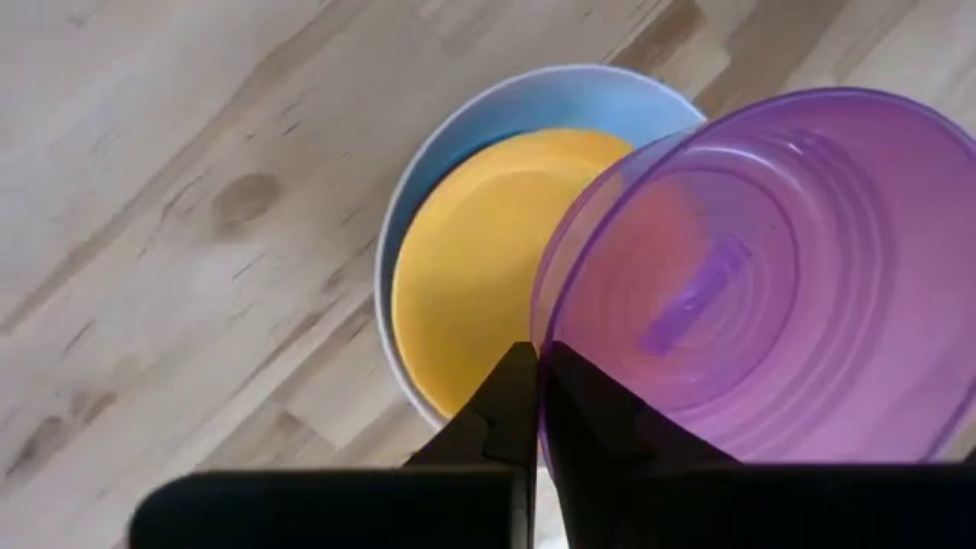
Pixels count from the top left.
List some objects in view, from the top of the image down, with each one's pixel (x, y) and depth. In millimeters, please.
light blue bowl: [636, 109], 193 mm
yellow plate: [468, 258], 184 mm

